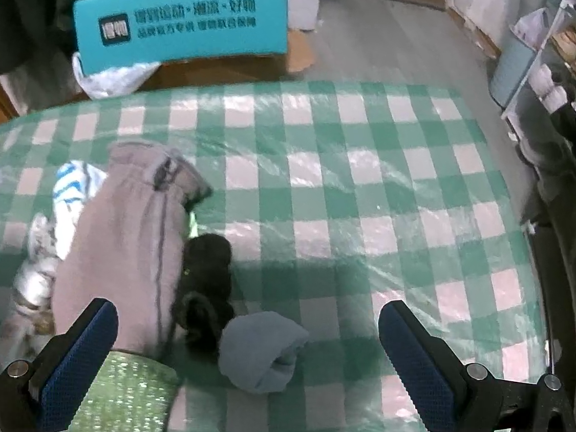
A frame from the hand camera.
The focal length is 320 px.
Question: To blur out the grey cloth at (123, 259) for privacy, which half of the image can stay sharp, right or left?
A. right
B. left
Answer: A

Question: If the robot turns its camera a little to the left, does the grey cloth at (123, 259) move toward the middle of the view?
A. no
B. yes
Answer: B

